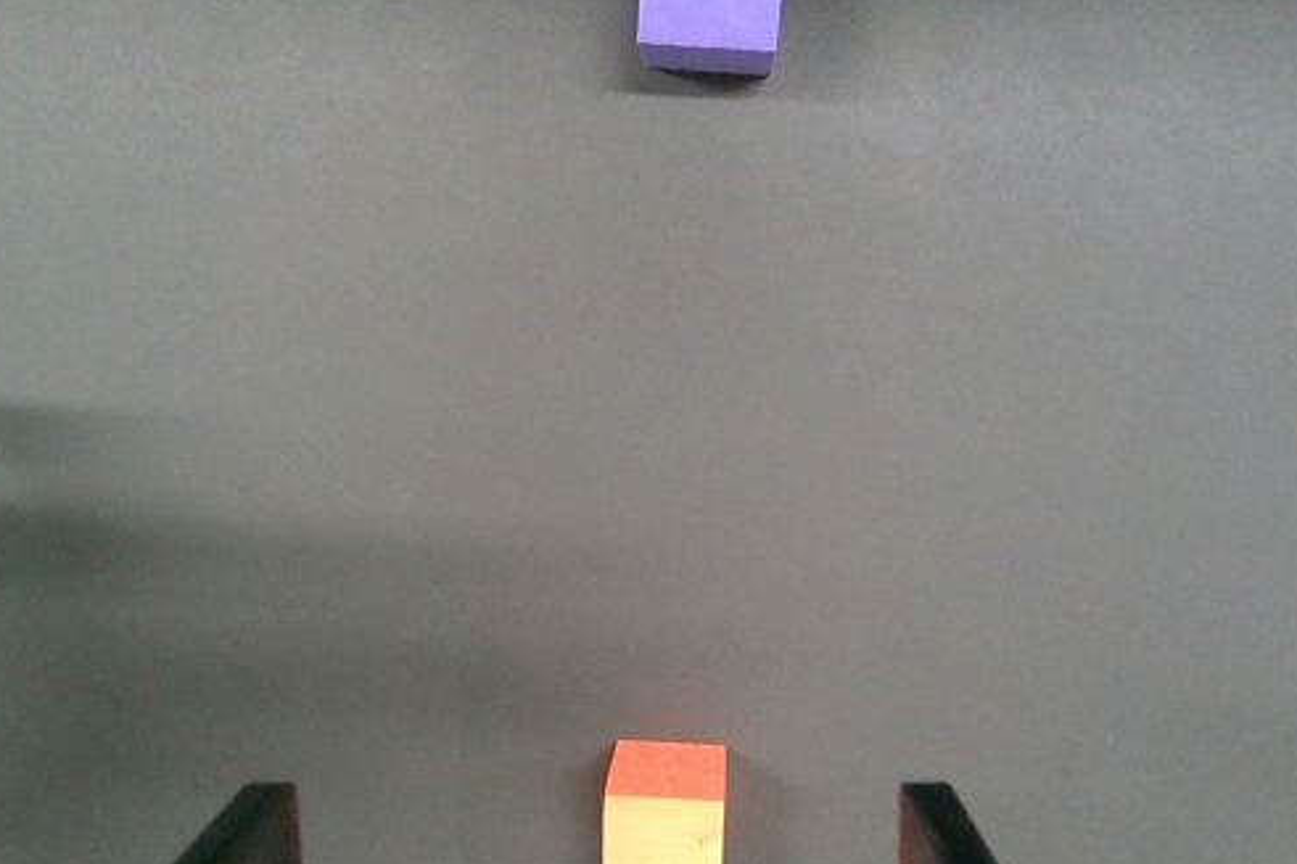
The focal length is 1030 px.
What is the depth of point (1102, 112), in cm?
48.8
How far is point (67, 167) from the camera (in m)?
0.529
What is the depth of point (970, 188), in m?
0.498
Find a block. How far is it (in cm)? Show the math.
Position in the image: (666, 791)
Opposite edges: (603, 824), (722, 828)
Span in pixels = √((722 − 603)² + (828 − 824)²) = 119 px
Real span ≈ 5.9 cm
Distance from the camera = focal length × real span ÷ span in pixels = 1030 × 5.9 ÷ 119 = 51.1 cm
